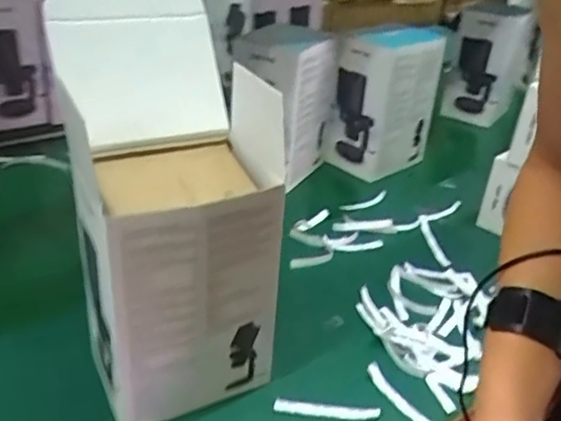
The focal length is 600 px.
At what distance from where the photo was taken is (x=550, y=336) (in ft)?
1.37

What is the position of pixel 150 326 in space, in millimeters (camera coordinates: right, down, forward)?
(-106, 95, 489)

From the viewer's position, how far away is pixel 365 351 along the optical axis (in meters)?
0.65

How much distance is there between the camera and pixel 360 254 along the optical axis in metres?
0.83

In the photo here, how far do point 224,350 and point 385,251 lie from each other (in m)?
0.37

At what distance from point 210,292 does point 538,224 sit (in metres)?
0.27

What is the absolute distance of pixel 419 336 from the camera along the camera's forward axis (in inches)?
26.48

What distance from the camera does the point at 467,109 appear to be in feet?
4.15

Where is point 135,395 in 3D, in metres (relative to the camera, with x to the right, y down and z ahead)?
(-0.128, 0.163, 0.528)

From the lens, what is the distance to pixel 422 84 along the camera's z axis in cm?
97.3

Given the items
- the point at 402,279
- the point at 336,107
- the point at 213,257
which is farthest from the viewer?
the point at 336,107

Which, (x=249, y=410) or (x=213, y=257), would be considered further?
(x=249, y=410)

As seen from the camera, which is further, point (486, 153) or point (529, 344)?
point (486, 153)

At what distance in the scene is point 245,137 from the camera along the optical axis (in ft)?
1.89

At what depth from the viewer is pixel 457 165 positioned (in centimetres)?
130.4

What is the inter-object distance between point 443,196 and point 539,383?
627 millimetres

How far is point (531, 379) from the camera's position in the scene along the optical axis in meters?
0.42

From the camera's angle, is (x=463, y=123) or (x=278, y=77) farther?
(x=463, y=123)

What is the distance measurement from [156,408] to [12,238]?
0.44 metres

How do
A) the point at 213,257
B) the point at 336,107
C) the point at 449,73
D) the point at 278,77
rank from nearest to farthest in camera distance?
the point at 213,257 → the point at 278,77 → the point at 336,107 → the point at 449,73

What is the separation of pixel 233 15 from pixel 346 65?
0.32 metres

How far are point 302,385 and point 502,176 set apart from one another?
0.44 metres

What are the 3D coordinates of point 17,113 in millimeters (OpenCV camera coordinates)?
(-442, -162, 1008)
